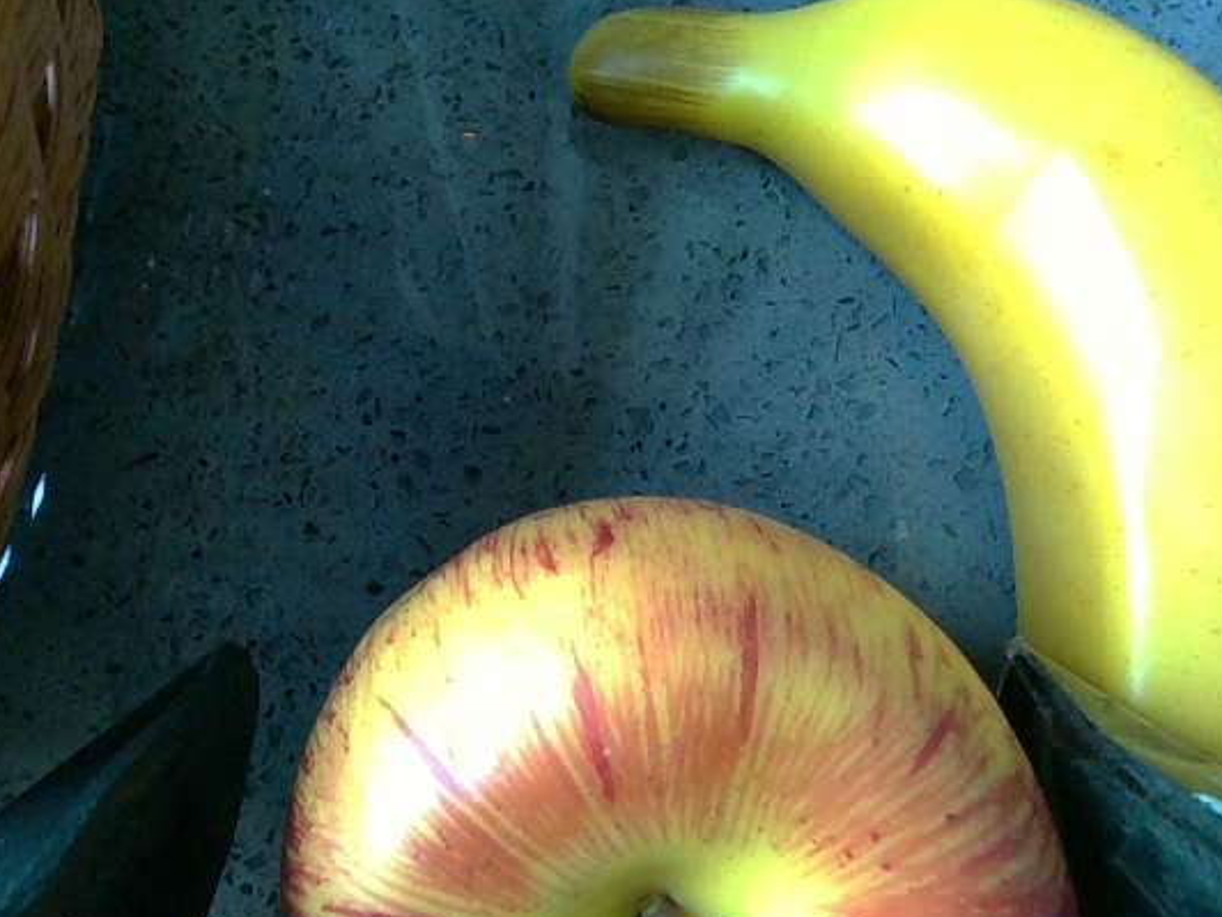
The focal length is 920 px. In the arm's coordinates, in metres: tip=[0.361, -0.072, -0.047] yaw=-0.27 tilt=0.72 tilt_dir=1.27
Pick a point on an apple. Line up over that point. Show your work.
Apple: at (658, 713)
Going straight down, the gripper lands at: (616, 676)
Error right in the picture: about -0.001 m
Error up in the picture: about -0.002 m
Picture right, in the arm's axes = (cos(yaw), sin(yaw)) = (cos(-0.27), sin(-0.27)) = (0.964, -0.267)
Picture up, in the arm's axes = (-sin(yaw), cos(yaw)) = (0.267, 0.964)
Move = error right * picture right + error up * picture up = -0.001 * (0.964, -0.267) + (-0.002) * (0.267, 0.964) = (-0.001, -0.002) m
New position = tip + move = (0.361, -0.072) + (-0.001, -0.002) = (0.360, -0.074) m
Length of the move = sqrt((-0.001)^2 + (-0.002)^2) = 0.002 m
Already lined up (within 0.02 m)? 0.002 < 0.02, so yes
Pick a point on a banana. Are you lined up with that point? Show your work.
Banana: at (1055, 182)
Going straight down, the gripper lands at: (616, 676)
Error right in the picture: about 0.048 m
Error up in the picture: about 0.056 m
Picture right, in the arm's axes = (cos(yaw), sin(yaw)) = (cos(-0.27), sin(-0.27)) = (0.964, -0.267)
Picture up, in the arm's axes = (-sin(yaw), cos(yaw)) = (0.267, 0.964)
Move = error right * picture right + error up * picture up = 0.048 * (0.964, -0.267) + 0.056 * (0.267, 0.964) = (0.061, 0.041) m
New position = tip + move = (0.361, -0.072) + (0.061, 0.041) = (0.422, -0.031) m
Length of the move = sqrt(0.061^2 + 0.041^2) = 0.073 m
Lined up (within 0.02 m)? 0.073 >= 0.02, so no
